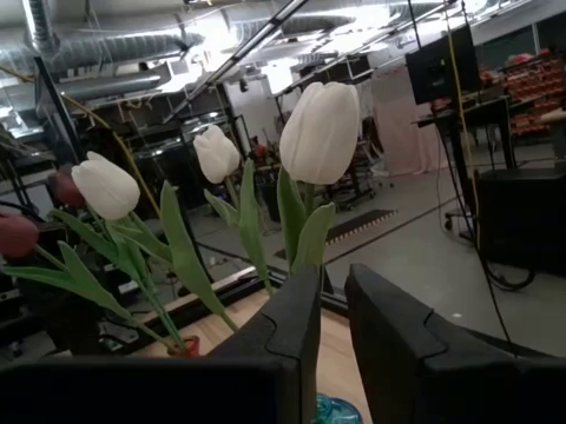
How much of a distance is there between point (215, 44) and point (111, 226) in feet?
16.760

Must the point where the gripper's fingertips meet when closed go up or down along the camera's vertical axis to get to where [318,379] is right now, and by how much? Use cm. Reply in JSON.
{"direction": "down", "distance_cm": 18.5}

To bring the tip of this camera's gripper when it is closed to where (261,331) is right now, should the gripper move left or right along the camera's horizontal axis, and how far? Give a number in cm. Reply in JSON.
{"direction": "left", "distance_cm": 1.9}

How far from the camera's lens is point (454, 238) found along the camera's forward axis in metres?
2.843

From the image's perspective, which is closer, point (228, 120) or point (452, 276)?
point (452, 276)

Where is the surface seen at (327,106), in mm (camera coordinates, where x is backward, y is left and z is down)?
(-160, -19, -44)

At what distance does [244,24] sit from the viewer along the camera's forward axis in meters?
4.903

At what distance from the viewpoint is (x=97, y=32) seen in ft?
13.360

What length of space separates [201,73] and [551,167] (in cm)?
461.0

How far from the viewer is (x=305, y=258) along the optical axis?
19.4 centimetres

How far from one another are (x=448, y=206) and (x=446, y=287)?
5.247 feet

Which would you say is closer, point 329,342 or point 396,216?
point 329,342

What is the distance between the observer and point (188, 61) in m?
5.366

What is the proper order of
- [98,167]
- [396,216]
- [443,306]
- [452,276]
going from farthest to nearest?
[396,216], [452,276], [443,306], [98,167]

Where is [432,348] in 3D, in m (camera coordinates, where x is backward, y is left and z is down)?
(-0.060, -0.024, 0.022)

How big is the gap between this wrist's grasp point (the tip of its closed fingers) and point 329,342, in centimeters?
45.9

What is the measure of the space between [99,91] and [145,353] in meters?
5.061

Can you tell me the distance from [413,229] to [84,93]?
4264mm

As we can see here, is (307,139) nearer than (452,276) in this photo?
Yes

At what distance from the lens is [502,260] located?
2173mm

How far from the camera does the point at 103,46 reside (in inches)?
165.64

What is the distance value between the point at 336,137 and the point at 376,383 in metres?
0.107

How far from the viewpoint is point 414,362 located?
0.060 meters

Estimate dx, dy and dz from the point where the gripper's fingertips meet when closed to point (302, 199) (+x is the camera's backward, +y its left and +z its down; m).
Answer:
(-0.090, 0.005, -0.026)

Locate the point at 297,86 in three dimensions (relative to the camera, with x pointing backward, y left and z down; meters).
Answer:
(-5.500, -0.217, -1.803)

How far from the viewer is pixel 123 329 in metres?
0.734

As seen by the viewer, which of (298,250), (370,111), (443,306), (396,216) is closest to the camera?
(298,250)
